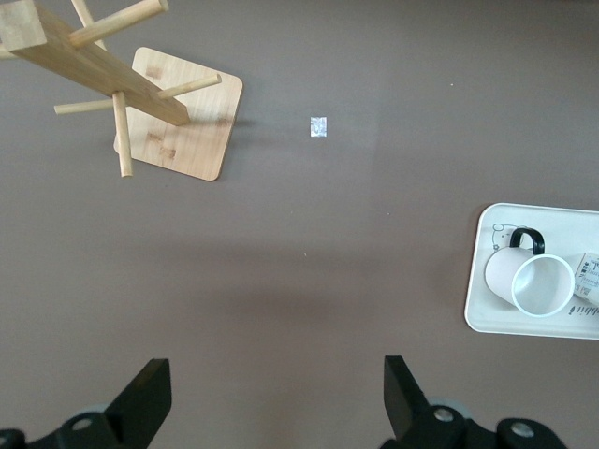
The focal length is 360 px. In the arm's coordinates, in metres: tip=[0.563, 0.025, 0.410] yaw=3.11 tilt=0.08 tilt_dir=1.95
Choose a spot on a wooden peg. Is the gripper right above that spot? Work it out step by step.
Wooden peg: at (124, 139)
Going straight down, the gripper lands at: (288, 226)
Gap right in the image ≈ -0.140 m
Gap up in the image ≈ 0.117 m
Image right, in the arm's axes = (cos(yaw), sin(yaw)) = (cos(3.11), sin(3.11)) = (-1.000, 0.032)
Image up, in the arm's axes = (-sin(yaw), cos(yaw)) = (-0.032, -1.000)
Move = gap right × image right + gap up × image up = -0.140 × (-1.000, 0.032) + 0.117 × (-0.032, -1.000) = (0.136, -0.121) m
Goal = tip + move = (0.563, 0.025) + (0.136, -0.121) = (0.699, -0.096) m
Length of the move = √(0.136² + (-0.121)²) = 0.182 m
Lined up (within 0.02 m)? 0.182 ≥ 0.02, so no
